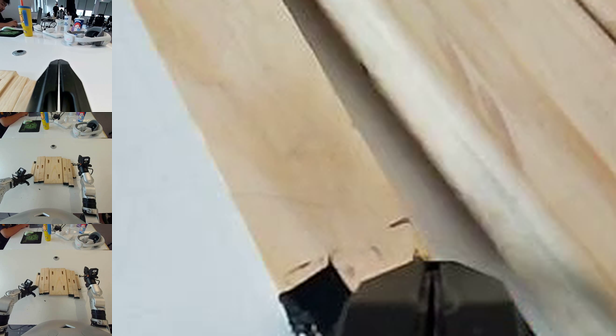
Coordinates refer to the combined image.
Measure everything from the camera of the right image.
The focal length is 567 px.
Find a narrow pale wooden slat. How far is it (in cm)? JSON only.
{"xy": [216, 81], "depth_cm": 11.2}
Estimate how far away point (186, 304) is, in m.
0.12
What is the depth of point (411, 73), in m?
0.11
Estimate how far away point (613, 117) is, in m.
0.11
